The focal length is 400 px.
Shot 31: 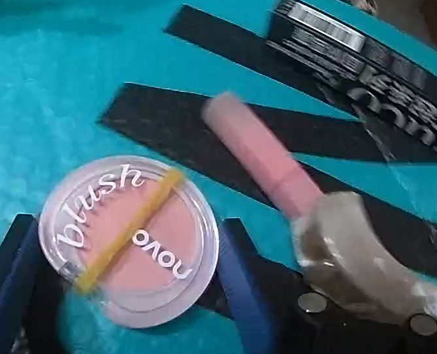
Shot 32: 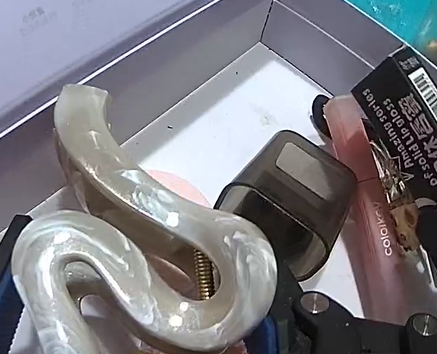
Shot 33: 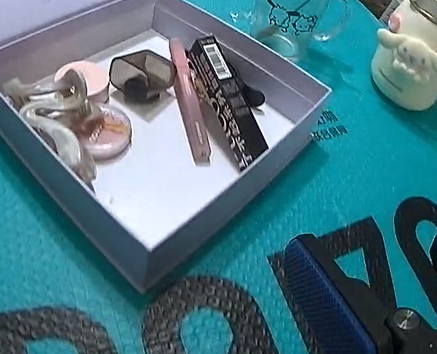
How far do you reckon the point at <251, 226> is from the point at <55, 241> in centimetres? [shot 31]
6.7 centimeters
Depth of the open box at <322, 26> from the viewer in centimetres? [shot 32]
19.4 centimeters
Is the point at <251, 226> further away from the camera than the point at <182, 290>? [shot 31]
yes
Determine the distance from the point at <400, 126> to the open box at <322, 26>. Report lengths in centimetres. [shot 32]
8.8 centimeters
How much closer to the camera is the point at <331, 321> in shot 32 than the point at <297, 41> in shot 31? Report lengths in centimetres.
8.7 centimeters
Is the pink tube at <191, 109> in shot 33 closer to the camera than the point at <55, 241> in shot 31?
no
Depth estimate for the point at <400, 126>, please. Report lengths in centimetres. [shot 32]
13.1 centimeters
